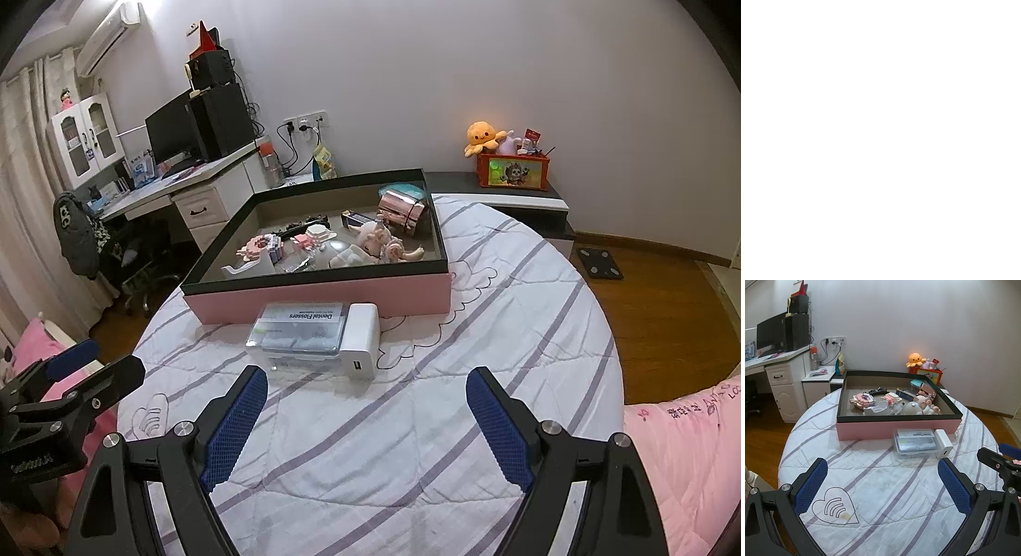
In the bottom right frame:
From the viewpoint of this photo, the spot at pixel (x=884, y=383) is 43.4 centimeters away.
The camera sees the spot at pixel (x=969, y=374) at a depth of 145.8 centimeters.
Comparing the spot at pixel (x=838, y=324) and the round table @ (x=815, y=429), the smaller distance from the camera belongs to the round table @ (x=815, y=429).
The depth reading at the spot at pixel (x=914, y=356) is 120.9 centimeters.
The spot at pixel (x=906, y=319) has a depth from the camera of 108.5 centimeters.
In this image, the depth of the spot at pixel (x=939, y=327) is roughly 111.8 centimeters.
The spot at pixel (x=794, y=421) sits 119.8 centimeters from the camera.
